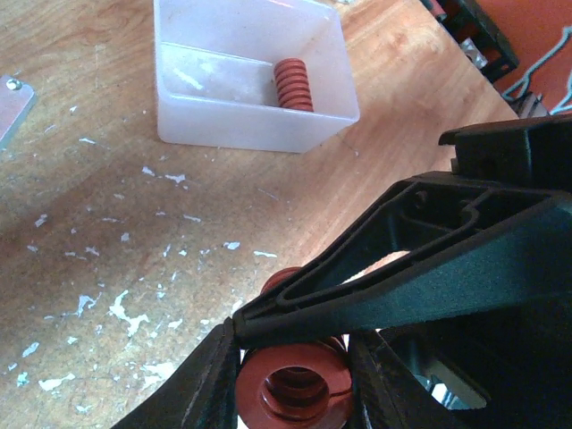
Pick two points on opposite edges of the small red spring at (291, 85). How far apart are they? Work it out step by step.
Real size: about 2.8 cm
Edge pixels: (277, 88), (309, 83)
Size in pixels = sqrt((309 - 277)^2 + (88 - 83)^2) = 32 px
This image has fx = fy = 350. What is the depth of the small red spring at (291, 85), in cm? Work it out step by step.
Depth = focal length * real size / size in pixels = 350 * 2.8 / 32 = 30.6 cm
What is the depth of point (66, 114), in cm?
24.0
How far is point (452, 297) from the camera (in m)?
0.07
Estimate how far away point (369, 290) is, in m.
0.08
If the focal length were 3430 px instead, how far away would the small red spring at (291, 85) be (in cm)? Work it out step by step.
Depth = focal length * real size / size in pixels = 3430 * 2.8 / 32 = 300.1 cm
